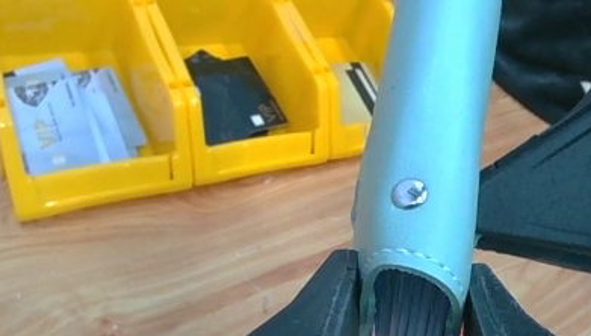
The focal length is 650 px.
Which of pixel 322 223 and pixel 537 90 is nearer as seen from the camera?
pixel 322 223

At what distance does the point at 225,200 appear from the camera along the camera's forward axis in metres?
0.552

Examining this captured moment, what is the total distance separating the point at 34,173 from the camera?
0.508 meters

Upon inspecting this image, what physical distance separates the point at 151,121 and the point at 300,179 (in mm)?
131

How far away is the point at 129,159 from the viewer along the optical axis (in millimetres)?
538

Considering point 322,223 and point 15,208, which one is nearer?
point 15,208

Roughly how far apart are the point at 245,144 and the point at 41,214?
151mm

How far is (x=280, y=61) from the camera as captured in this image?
0.600m

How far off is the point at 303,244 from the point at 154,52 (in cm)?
18.7

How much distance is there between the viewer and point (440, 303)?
0.116m

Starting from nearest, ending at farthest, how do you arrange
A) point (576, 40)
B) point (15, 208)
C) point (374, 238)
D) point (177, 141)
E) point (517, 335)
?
point (517, 335), point (374, 238), point (15, 208), point (177, 141), point (576, 40)

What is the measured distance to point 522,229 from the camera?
0.494 feet

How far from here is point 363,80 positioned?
0.672 metres

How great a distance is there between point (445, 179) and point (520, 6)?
666mm

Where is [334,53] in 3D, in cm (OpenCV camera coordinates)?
(4.4, -12.0, 69.7)

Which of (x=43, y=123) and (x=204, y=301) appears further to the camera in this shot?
(x=43, y=123)

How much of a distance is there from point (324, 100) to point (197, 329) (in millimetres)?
208

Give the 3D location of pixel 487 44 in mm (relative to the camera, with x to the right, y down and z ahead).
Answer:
(42, -27, 139)

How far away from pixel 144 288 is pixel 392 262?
40.0 cm

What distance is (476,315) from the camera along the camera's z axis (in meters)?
0.105

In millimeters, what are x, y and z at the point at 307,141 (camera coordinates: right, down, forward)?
(12, -22, 563)

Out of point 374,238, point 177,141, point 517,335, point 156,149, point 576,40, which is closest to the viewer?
point 517,335

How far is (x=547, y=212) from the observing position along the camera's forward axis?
152mm
